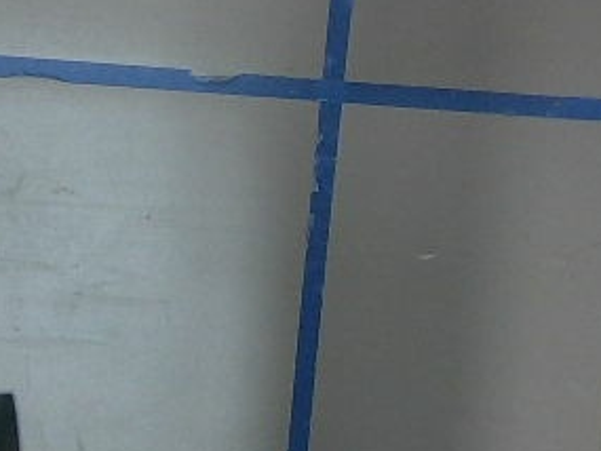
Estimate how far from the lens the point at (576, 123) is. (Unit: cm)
45.0
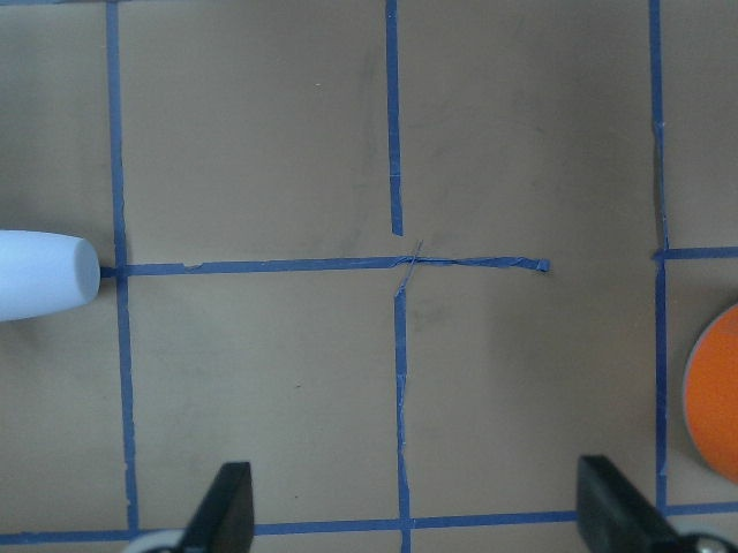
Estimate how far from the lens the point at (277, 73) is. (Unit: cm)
46.9
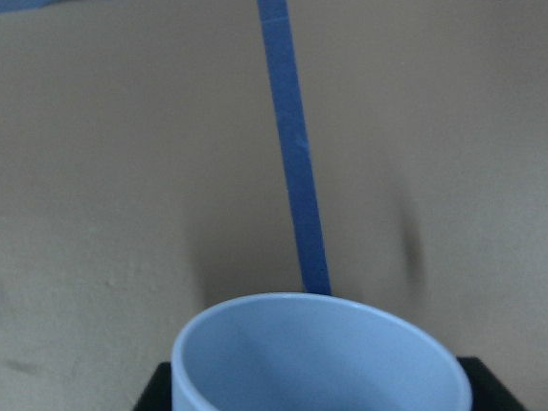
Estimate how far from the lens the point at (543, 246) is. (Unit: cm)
16.9
